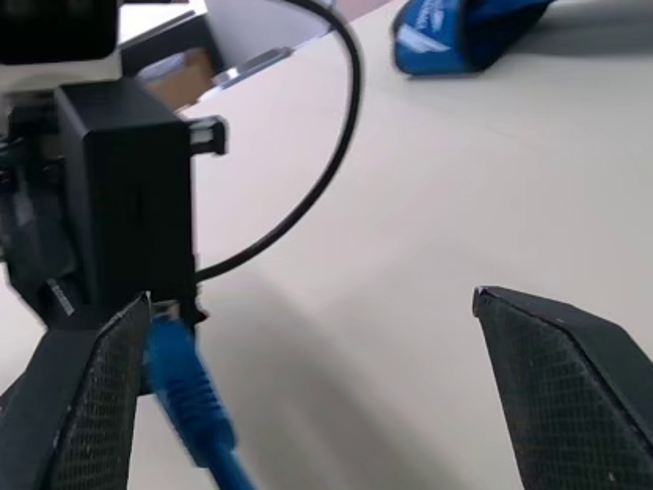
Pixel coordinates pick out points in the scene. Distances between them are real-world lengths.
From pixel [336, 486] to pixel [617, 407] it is 186mm.
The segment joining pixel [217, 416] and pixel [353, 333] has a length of 188mm.
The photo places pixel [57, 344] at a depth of 74mm.
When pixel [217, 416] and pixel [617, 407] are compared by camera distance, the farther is pixel [217, 416].
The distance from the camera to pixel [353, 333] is 307mm.
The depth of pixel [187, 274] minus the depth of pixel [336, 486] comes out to -97mm.
